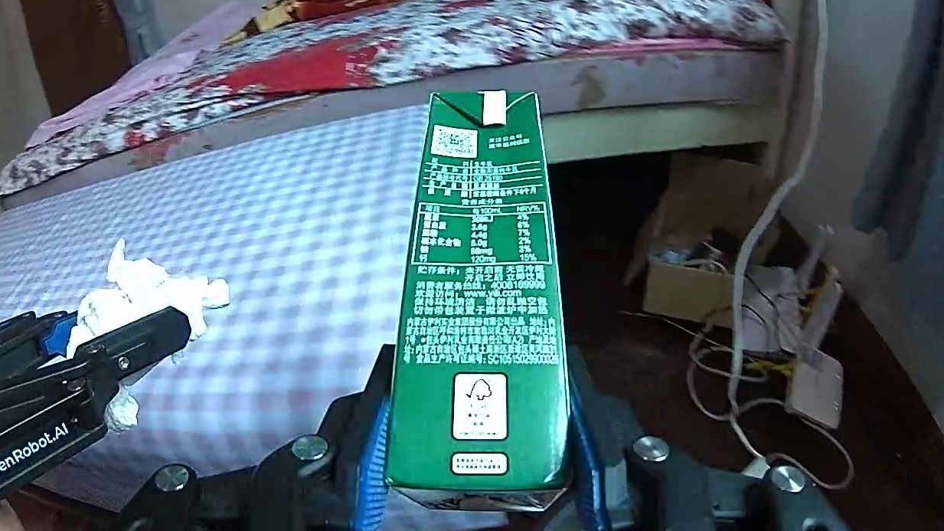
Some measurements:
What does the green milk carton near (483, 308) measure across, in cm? 3.7
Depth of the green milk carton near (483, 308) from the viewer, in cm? 10.6
